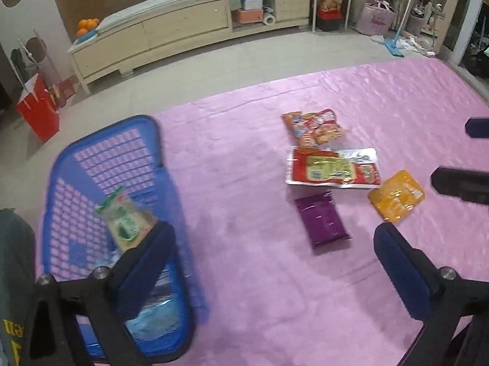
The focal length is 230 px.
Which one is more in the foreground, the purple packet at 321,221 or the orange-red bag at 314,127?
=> The nearer one is the purple packet.
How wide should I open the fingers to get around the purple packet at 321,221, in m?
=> My estimate is 0.049 m.
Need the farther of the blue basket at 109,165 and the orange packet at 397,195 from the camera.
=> The orange packet is more distant.
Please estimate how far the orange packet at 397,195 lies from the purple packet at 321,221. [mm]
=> Just about 126 mm.
